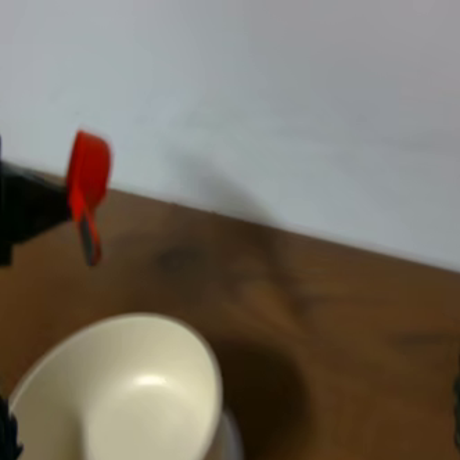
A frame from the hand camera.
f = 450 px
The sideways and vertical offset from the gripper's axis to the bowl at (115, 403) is 9.0 centimetres left and 21.4 centimetres down.
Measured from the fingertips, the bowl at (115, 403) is 32.3 centimetres away.
